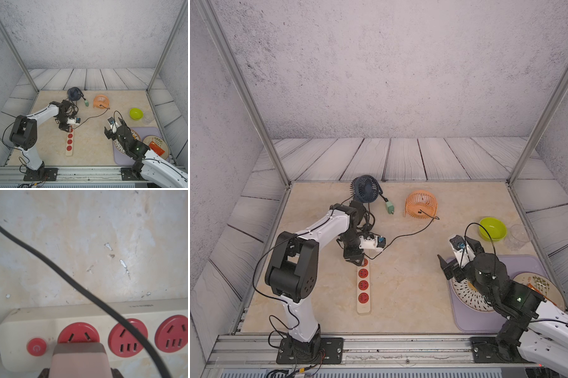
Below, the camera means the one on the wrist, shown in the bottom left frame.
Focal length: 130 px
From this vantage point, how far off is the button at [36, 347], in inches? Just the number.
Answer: 3.9
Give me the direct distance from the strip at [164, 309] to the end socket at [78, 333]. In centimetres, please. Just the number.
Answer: 8.0
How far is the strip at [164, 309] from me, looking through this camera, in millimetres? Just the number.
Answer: 112
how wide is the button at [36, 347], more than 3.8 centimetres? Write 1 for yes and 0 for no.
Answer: 0
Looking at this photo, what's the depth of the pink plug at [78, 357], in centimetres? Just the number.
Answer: 8.5
